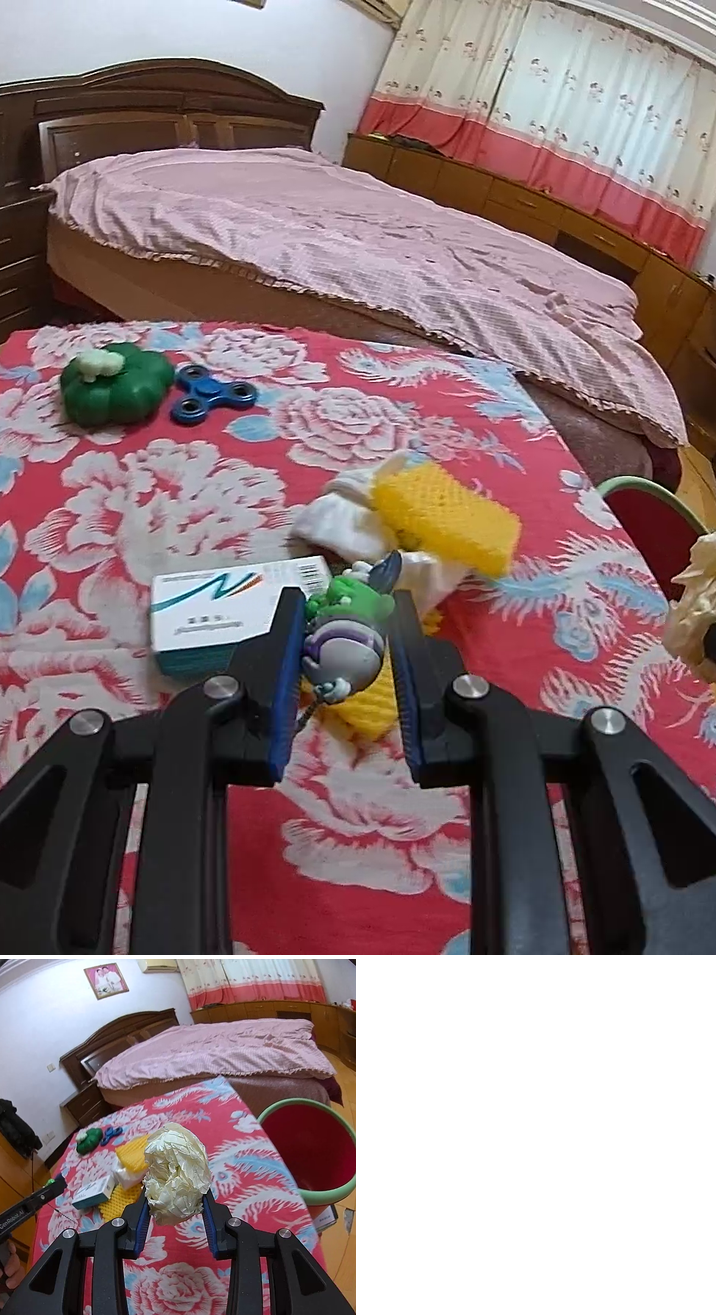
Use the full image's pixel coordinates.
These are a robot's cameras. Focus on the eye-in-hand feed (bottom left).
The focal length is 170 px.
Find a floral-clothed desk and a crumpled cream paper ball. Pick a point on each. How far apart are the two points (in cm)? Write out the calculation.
Floral-clothed desk: pixel (250, 1178), depth: about 21.5 cm
Crumpled cream paper ball: pixel (178, 1172), depth: about 10.2 cm
Gap across the image: about 10.2 cm
Depth gap = 21.5 - 10.2 = 11.3 cm
Straight-line distance = sqrt(gap across the image^2 + depth gap^2) = sqrt(10.2^2 + 11.3^2) = 15.2 cm
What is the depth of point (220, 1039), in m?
1.099
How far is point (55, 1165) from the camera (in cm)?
170.1
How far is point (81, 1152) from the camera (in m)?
0.418
